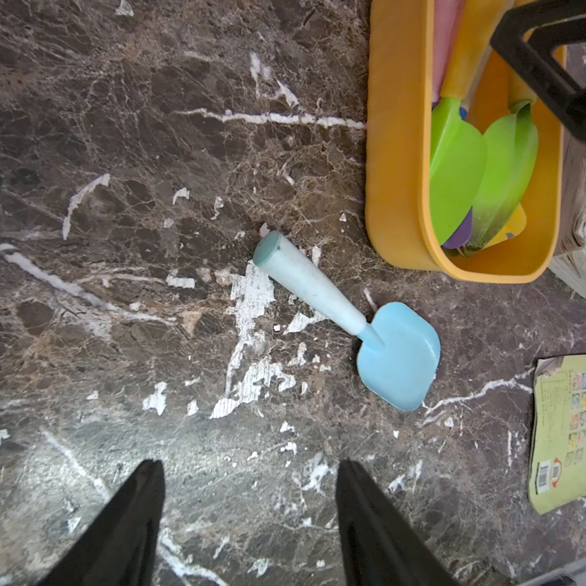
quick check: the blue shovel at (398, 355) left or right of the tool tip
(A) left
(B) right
B
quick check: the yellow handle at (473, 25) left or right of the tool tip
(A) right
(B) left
A
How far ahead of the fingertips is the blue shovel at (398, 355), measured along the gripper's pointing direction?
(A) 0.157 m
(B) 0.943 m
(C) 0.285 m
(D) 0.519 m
A
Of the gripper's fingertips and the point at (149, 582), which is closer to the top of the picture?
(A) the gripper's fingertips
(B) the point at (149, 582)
A
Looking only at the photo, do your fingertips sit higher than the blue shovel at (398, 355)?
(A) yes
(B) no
B
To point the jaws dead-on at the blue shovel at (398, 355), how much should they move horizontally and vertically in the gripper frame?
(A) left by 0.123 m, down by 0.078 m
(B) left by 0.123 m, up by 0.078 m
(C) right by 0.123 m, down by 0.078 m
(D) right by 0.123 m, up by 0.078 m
C
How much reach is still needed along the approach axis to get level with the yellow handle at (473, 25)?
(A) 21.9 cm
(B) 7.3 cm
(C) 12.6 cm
A
